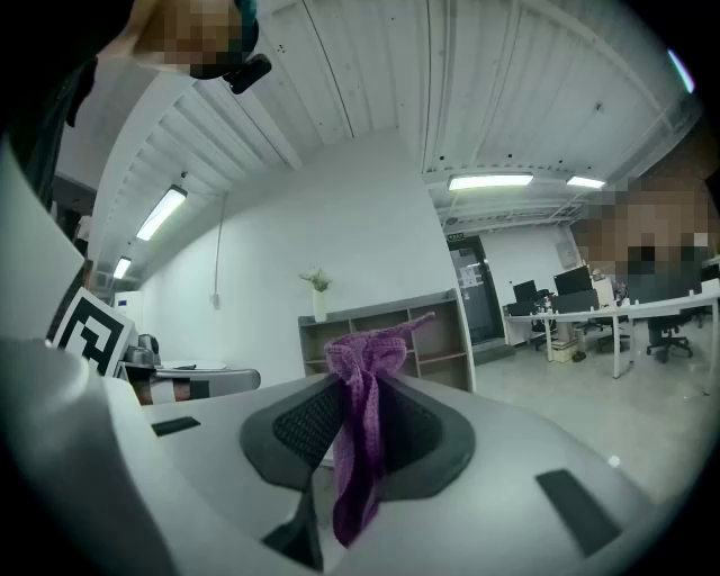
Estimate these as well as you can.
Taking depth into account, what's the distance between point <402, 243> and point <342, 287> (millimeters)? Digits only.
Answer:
462
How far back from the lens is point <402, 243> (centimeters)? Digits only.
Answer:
101.8
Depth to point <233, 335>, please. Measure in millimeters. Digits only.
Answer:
1162
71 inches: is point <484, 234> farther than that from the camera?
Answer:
Yes.
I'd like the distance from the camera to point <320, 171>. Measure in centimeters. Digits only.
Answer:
125.8
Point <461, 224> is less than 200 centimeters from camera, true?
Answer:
No.
